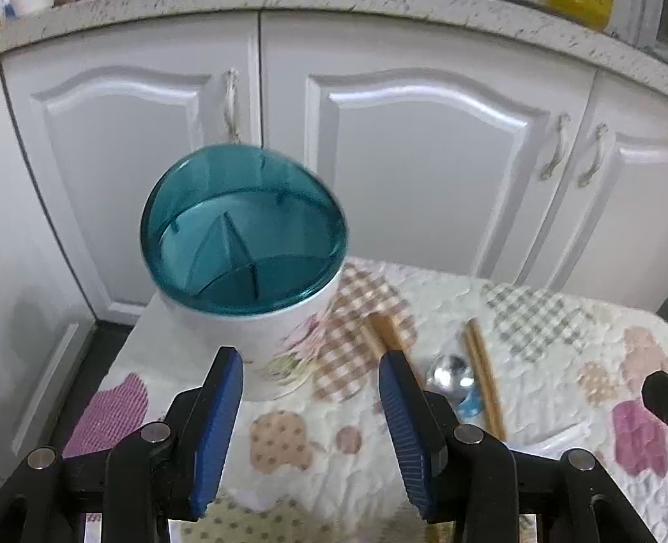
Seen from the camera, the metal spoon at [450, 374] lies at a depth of 10.9 in.
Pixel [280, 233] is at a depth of 10.5 in.
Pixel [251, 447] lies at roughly 9.6 in from the camera.
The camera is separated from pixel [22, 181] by 20.7 in.
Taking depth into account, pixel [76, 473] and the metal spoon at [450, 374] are 10.2 in apart.
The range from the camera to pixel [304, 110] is 18.7 in.
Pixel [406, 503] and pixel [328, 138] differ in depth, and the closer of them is pixel [406, 503].
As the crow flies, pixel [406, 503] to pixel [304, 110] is 17.5 in.
